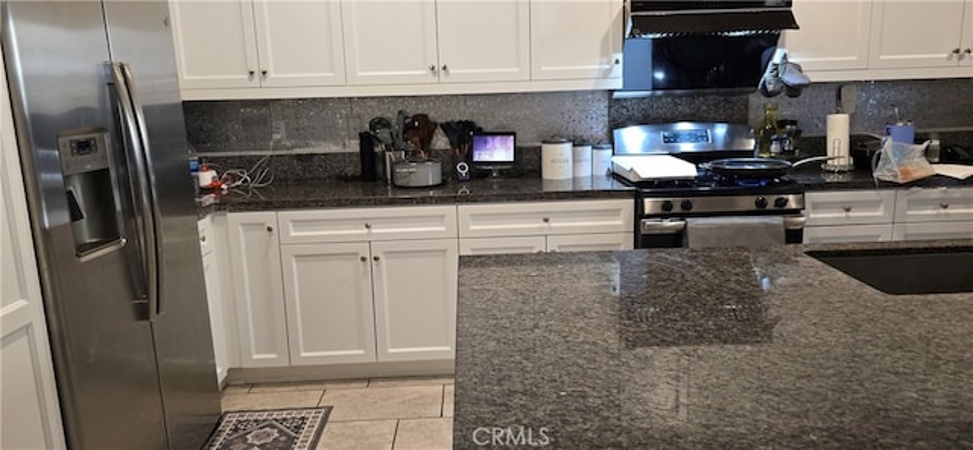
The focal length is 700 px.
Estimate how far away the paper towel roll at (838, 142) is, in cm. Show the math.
Opposite edges: (838, 113), (838, 166)
Actual span ≈ 25.3 cm
Span in pixels = 166 − 113 = 53 px
Depth = focal length × actual span / span in pixels = 700 × 25.3 / 53 = 334.2 cm
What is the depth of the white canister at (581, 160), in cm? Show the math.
Opposite edges: (582, 144), (582, 177)
Actual span ≈ 15.9 cm
Span in pixels = 177 − 144 = 33 px
Depth = focal length × actual span / span in pixels = 700 × 15.9 / 33 = 337.3 cm
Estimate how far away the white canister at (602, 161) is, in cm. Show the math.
Opposite edges: (602, 143), (602, 176)
Actual span ≈ 15.8 cm
Span in pixels = 176 − 143 = 33 px
Depth = focal length × actual span / span in pixels = 700 × 15.8 / 33 = 335.2 cm
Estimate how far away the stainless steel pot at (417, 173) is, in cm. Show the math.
Opposite edges: (391, 174), (443, 173)
Actual span ≈ 23.3 cm
Span in pixels = √((443 − 391)² + (174 − 173)²) = 52 px
Depth = focal length × actual span / span in pixels = 700 × 23.3 / 52 = 313.7 cm
